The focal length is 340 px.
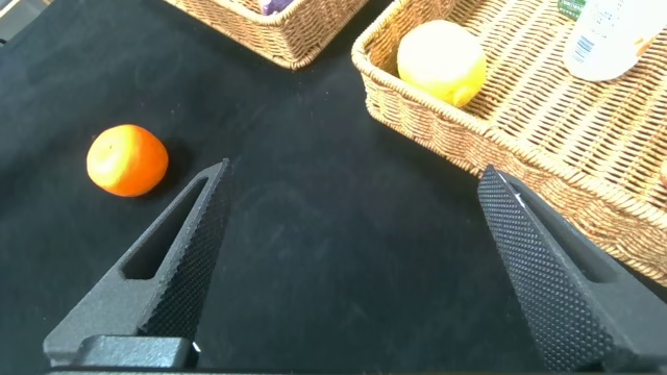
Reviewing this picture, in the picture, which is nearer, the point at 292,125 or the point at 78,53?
the point at 292,125

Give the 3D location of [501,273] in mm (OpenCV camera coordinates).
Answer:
(121, 58, 237)

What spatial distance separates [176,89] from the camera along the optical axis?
42.3cm

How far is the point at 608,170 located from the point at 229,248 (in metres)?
0.311

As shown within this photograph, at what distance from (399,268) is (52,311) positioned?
1.140 feet

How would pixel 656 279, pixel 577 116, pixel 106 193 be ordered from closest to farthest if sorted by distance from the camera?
pixel 656 279
pixel 577 116
pixel 106 193

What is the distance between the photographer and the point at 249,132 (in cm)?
36.1

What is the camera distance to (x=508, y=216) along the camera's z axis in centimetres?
10.3

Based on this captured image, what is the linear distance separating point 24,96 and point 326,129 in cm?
51.4

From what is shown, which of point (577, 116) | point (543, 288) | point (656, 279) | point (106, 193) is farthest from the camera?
point (106, 193)

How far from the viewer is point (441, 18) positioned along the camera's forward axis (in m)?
0.329

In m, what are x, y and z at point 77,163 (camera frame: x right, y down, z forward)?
(-0.317, -0.035, 0.420)

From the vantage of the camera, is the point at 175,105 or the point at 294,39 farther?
the point at 175,105

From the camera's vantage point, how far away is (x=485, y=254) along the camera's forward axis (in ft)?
0.806

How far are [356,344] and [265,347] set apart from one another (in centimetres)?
7.3

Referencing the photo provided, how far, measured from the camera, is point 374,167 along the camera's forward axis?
0.302m

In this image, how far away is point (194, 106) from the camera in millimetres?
401

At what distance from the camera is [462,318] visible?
233mm

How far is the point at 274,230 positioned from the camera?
0.304 metres

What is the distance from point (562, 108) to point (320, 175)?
0.688ft

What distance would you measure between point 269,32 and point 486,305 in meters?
0.314

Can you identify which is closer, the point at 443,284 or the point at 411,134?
the point at 443,284

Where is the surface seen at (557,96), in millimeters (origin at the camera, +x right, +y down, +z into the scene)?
(189, -79, 279)
